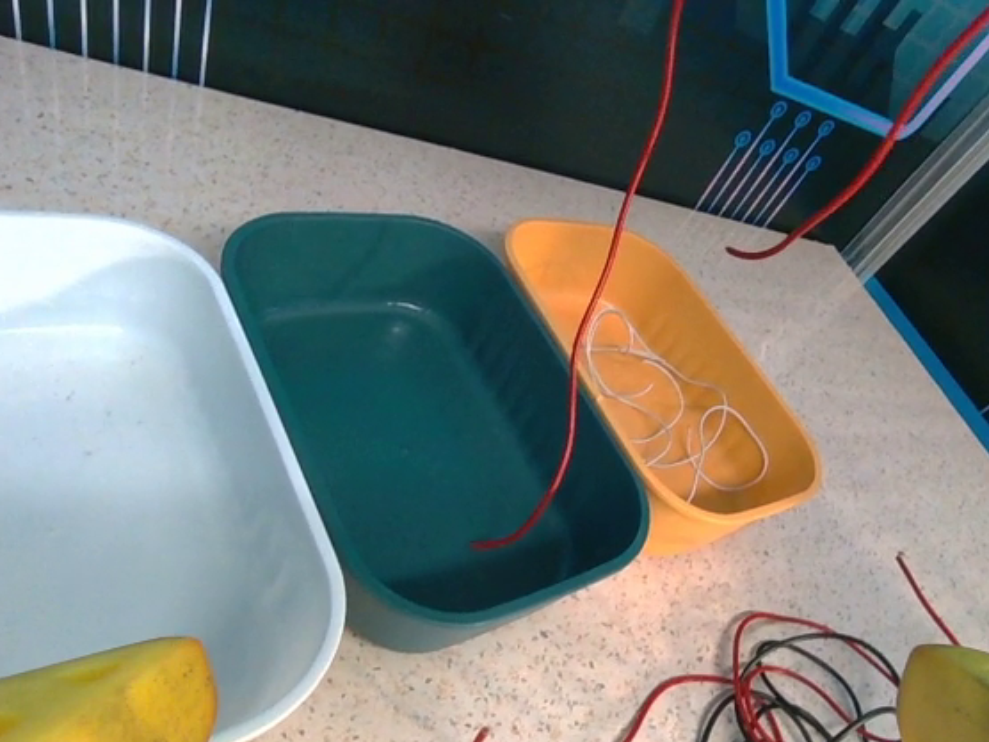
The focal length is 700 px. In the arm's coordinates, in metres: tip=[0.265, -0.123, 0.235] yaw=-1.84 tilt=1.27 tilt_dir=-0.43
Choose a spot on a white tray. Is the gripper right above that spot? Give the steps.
White tray: at (146, 508)
Where the gripper would land: below the picture
Offset right in the picture ~ -0.094 m
Offset up in the picture ~ 0.142 m
Picture right, in the arm's axes = (cos(yaw), sin(yaw)) = (cos(-1.84), sin(-1.84)) = (-0.266, -0.964)
Picture up, in the arm's axes = (-sin(yaw), cos(yaw)) = (0.964, -0.266)
Move = offset right * picture right + offset up * picture up = -0.094 * (-0.266, -0.964) + 0.142 * (0.964, -0.266) = (0.162, 0.053) m
Goal = tip + move = (0.265, -0.123) + (0.162, 0.053) = (0.427, -0.070) m
Length of the move = sqrt(0.162**2 + 0.053**2) = 0.170 m
Lined up (within 0.02 m)? 0.170 >= 0.02, so no
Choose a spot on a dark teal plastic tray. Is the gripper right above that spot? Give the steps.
Dark teal plastic tray: at (415, 374)
Where the gripper would land: below the picture
Offset right in the picture ~ 0.009 m
Offset up in the picture ~ 0.274 m
Picture right, in the arm's axes = (cos(yaw), sin(yaw)) = (cos(-1.84), sin(-1.84)) = (-0.266, -0.964)
Picture up, in the arm's axes = (-sin(yaw), cos(yaw)) = (0.964, -0.266)
Move = offset right * picture right + offset up * picture up = 0.009 * (-0.266, -0.964) + 0.274 * (0.964, -0.266) = (0.262, -0.082) m
Goal = tip + move = (0.265, -0.123) + (0.262, -0.082) = (0.527, -0.205) m
Length of the move = sqrt(0.262**2 + (-0.082)**2) = 0.275 m
Lined up (within 0.02 m)? 0.275 >= 0.02, so no
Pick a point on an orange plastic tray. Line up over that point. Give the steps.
Orange plastic tray: at (554, 257)
Where the gripper would land: below the picture
Offset right in the picture ~ 0.083 m
Offset up in the picture ~ 0.395 m
Picture right, in the arm's axes = (cos(yaw), sin(yaw)) = (cos(-1.84), sin(-1.84)) = (-0.266, -0.964)
Picture up, in the arm's axes = (-sin(yaw), cos(yaw)) = (0.964, -0.266)
Move = offset right * picture right + offset up * picture up = 0.083 * (-0.266, -0.964) + 0.395 * (0.964, -0.266) = (0.359, -0.185) m
Goal = tip + move = (0.265, -0.123) + (0.359, -0.185) = (0.624, -0.308) m
Length of the move = sqrt(0.359**2 + (-0.185)**2) = 0.404 m
Already lined up (within 0.02 m)? 0.404 >= 0.02, so no
